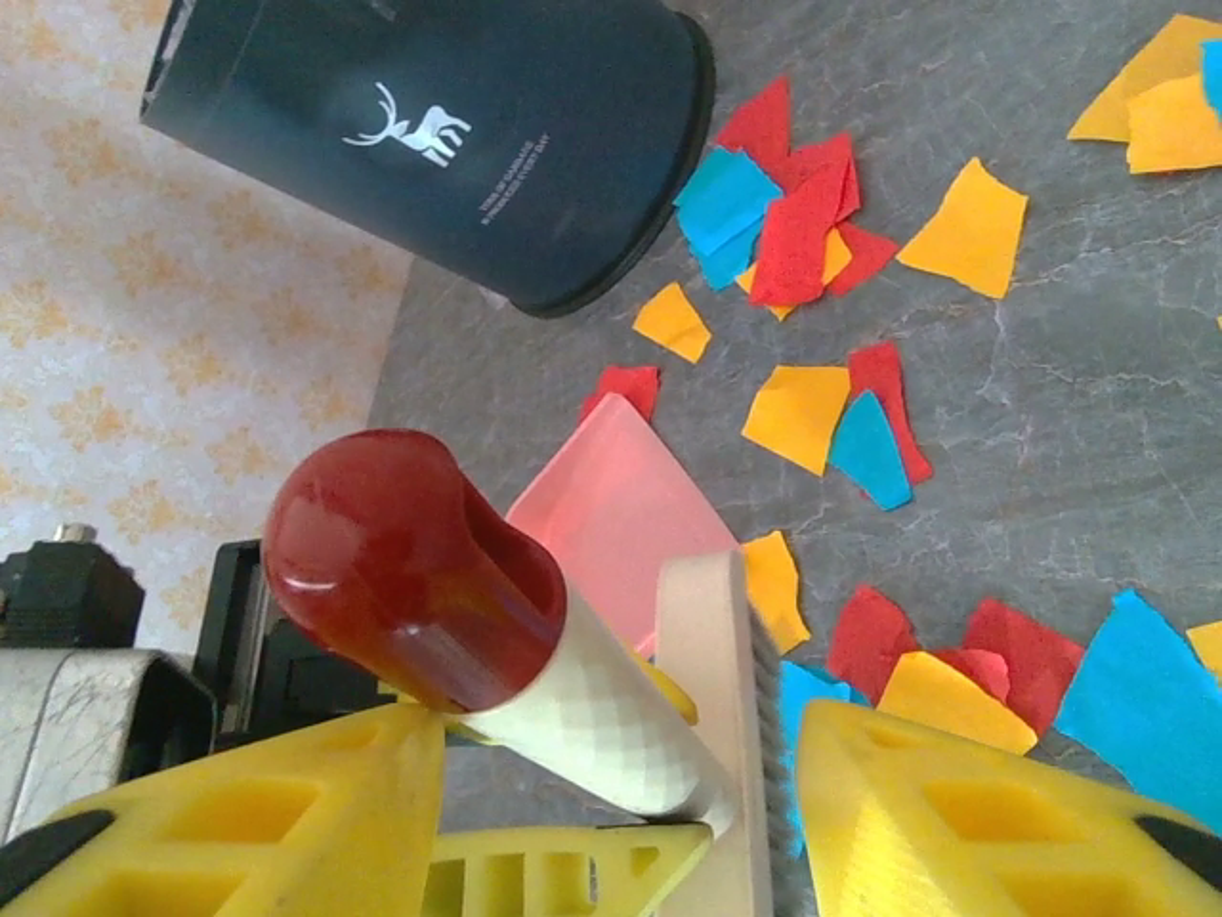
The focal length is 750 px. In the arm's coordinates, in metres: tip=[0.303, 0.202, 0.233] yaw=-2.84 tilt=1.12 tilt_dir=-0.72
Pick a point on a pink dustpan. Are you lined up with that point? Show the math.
Pink dustpan: pixel (611, 501)
Spot straight below the gripper: (621, 733)
Gap right in the image ≈ -0.233 m
Gap up in the image ≈ 0.146 m
Image right, in the arm's axes = (cos(yaw), sin(yaw)) = (cos(-2.84), sin(-2.84)) = (-0.955, -0.297)
Image up, in the arm's axes = (-sin(yaw), cos(yaw)) = (0.297, -0.955)
Move = gap right × image right + gap up × image up = -0.233 × (-0.955, -0.297) + 0.146 × (0.297, -0.955) = (0.266, -0.070) m
Goal = tip + move = (0.303, 0.202) + (0.266, -0.070) = (0.569, 0.132) m
Distance to move = √(0.266² + (-0.070)²) = 0.275 m
Lined up (within 0.02 m)? 0.275 ≥ 0.02, so no
